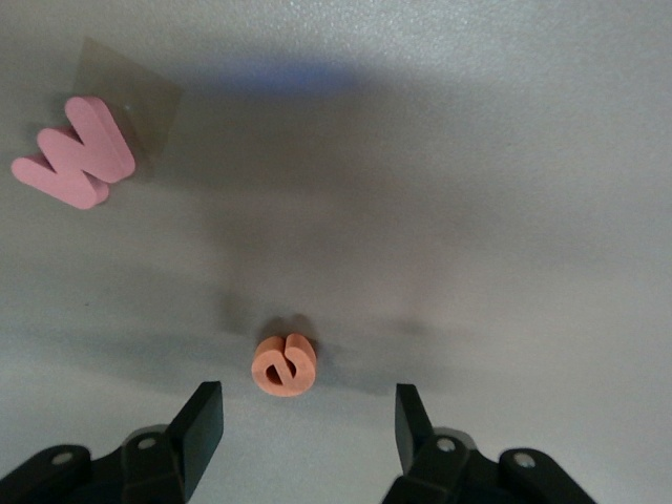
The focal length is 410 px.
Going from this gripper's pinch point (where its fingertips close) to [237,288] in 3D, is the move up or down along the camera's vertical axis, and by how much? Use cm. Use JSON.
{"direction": "up", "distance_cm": 4.7}

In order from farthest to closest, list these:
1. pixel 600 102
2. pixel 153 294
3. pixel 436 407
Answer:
pixel 436 407
pixel 153 294
pixel 600 102

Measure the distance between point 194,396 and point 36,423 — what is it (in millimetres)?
98

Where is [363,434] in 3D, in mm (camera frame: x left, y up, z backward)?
(-11, -82, -183)

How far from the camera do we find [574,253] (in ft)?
0.47

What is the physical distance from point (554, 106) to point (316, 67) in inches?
2.90

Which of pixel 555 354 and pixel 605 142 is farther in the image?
pixel 555 354

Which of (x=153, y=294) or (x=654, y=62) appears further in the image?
(x=153, y=294)

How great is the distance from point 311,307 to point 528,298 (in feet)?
0.27

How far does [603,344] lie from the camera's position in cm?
16.2

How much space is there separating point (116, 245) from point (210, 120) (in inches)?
2.27

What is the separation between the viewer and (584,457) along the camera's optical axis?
0.19 m

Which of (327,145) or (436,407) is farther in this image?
(436,407)

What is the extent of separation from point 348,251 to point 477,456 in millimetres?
75

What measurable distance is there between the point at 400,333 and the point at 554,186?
0.08 m

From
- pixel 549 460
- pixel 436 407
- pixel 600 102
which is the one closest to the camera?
pixel 549 460

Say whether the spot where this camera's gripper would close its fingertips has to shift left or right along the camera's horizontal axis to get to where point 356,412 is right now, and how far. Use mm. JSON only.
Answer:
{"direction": "right", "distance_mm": 19}

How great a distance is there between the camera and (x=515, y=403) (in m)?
0.17

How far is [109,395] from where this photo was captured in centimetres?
17.3

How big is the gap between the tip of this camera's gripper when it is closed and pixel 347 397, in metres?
0.02

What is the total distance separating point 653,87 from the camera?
0.12 meters

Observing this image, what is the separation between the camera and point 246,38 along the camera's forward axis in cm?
11.5

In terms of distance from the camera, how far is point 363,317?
156mm

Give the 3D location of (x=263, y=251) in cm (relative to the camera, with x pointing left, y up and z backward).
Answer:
(2.7, 0.1, -14.4)

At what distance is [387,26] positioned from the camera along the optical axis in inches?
4.50

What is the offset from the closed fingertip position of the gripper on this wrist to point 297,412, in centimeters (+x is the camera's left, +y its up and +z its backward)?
(0.7, -1.0, -1.3)

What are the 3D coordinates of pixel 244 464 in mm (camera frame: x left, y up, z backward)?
(45, -100, -192)
